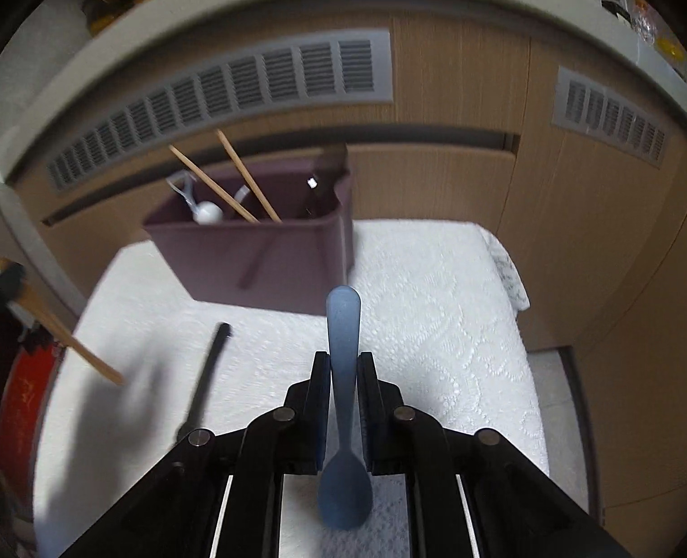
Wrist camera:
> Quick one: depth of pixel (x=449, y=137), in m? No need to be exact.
0.27 m
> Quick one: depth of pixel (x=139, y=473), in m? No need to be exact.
0.14 m
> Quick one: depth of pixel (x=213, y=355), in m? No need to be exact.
0.22 m
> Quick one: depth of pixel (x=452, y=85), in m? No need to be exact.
0.21 m
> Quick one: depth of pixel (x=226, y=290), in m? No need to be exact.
0.24 m
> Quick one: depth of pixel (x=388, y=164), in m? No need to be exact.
0.29 m
